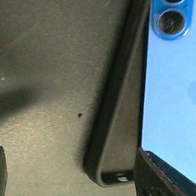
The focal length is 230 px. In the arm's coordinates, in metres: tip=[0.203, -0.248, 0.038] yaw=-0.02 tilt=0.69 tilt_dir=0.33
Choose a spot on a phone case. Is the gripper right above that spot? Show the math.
Phone case: at (115, 105)
Where the gripper would land: (34, 136)
Gap right in the image ≈ 0.049 m
Gap up in the image ≈ 0.010 m
Image right, in the arm's axes = (cos(yaw), sin(yaw)) = (cos(-0.02), sin(-0.02)) = (1.000, -0.020)
Image up, in the arm's axes = (-sin(yaw), cos(yaw)) = (0.020, 1.000)
Move = gap right × image right + gap up × image up = 0.049 × (1.000, -0.020) + 0.010 × (0.020, 1.000) = (0.049, 0.009) m
New position = tip + move = (0.203, -0.248) + (0.049, 0.009) = (0.252, -0.239) m
Distance to move = √(0.049² + 0.009²) = 0.050 m
Lined up (within 0.02 m)? 0.050 ≥ 0.02, so no
